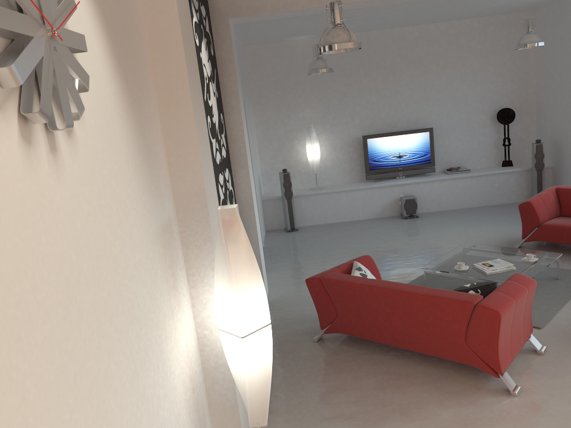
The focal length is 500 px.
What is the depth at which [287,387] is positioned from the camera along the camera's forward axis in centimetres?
423

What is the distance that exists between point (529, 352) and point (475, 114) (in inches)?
260

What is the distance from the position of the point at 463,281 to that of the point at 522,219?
153cm

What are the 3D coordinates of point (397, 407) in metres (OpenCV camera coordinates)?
(0.84, 1.45, 3.77)

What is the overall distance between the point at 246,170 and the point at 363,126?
472 cm

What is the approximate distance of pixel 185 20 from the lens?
9.96 ft

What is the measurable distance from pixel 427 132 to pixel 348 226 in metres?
2.43

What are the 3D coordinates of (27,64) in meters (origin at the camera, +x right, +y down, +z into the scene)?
(-0.71, -0.41, 1.40)

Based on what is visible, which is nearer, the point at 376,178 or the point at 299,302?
the point at 299,302

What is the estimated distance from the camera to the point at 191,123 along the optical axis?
2.97 m

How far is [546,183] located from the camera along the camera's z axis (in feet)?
31.3

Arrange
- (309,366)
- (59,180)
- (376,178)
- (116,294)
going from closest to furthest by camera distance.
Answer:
(59,180) → (116,294) → (309,366) → (376,178)

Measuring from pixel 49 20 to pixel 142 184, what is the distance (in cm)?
105

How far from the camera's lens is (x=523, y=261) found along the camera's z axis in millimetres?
5643

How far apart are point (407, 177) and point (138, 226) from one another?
814 centimetres

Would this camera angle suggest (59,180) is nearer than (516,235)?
Yes

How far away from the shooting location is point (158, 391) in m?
2.38

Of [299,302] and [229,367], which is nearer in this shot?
[229,367]

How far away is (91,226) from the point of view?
1.85 meters

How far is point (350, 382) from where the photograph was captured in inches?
165

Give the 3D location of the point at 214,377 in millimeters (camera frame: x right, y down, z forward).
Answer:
(-467, 1079, 3316)

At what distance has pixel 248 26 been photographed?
7383 millimetres

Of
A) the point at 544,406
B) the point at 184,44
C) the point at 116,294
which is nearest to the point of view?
the point at 116,294
